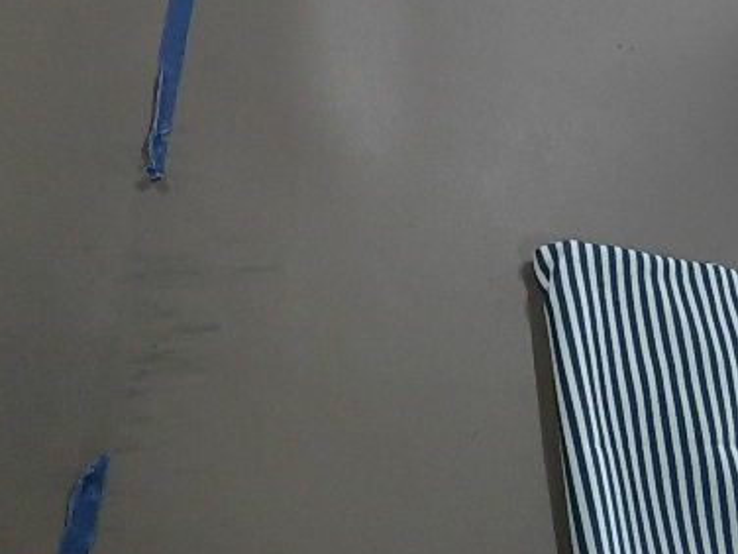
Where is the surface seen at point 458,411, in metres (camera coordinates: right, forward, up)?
(0.034, 0.348, -0.052)

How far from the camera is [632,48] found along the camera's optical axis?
0.458 metres

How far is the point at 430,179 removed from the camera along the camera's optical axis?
391mm

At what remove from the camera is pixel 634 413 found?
0.365 meters

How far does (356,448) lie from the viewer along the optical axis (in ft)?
1.087

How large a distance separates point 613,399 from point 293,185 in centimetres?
15.6

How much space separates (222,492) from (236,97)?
162 millimetres

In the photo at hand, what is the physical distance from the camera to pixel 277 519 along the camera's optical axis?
1.028 ft

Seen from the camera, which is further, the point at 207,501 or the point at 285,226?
the point at 285,226

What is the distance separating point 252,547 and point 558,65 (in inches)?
10.52

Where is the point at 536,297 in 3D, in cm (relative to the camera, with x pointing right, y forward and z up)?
(7.1, 38.0, -0.9)

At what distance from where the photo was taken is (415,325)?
0.359m

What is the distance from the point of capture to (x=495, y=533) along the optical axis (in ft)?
1.086

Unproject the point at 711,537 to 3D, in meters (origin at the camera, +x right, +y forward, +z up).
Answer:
(0.134, 0.349, -0.102)

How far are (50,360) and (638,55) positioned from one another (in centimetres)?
31.4

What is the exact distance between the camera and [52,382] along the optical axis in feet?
1.029

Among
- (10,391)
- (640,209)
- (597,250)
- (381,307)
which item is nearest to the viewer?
(10,391)

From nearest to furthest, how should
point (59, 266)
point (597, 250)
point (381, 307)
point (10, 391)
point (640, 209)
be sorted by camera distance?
1. point (10, 391)
2. point (59, 266)
3. point (381, 307)
4. point (597, 250)
5. point (640, 209)

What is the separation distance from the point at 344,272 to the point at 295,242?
0.073ft

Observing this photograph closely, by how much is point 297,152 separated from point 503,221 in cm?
9.2

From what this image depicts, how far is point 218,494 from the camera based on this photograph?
0.312 metres

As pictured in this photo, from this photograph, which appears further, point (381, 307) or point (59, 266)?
point (381, 307)

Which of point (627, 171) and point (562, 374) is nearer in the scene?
point (562, 374)
